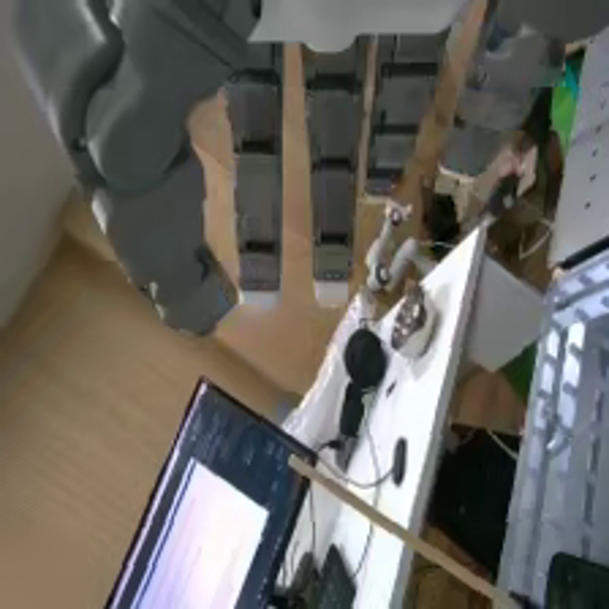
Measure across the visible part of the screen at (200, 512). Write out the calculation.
Physical size: about 32.0 cm
Opposite edges: (154, 493), (284, 547)
Size in the image = sqrt((284 - 154)^2 + (547 - 493)^2) = 141 px
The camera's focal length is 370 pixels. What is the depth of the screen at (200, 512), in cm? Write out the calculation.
Depth = focal length * physical size / size in the image = 370 * 32.0 / 141 = 84.0 cm
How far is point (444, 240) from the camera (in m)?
2.797
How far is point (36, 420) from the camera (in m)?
2.456
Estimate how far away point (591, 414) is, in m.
0.258
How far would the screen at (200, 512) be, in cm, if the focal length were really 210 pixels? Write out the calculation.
Depth = focal length * physical size / size in the image = 210 * 32.0 / 141 = 47.7 cm
